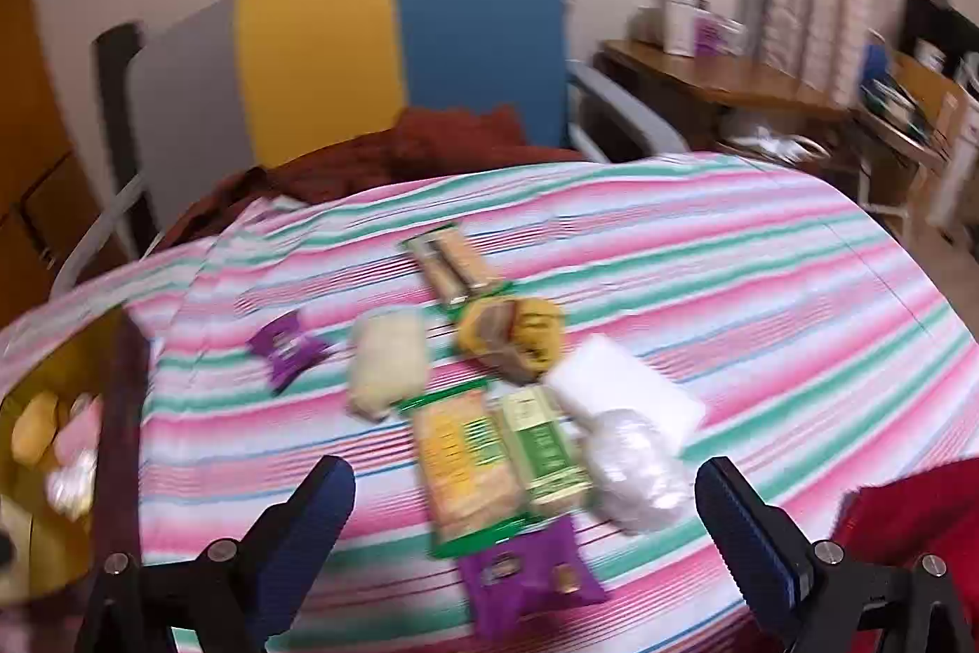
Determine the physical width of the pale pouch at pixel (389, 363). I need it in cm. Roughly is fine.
6cm
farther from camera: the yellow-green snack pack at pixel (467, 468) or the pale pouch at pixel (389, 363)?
the pale pouch
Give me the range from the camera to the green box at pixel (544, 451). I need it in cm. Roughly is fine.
24cm
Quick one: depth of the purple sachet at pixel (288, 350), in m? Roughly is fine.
0.30m
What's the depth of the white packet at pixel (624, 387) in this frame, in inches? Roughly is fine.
11in
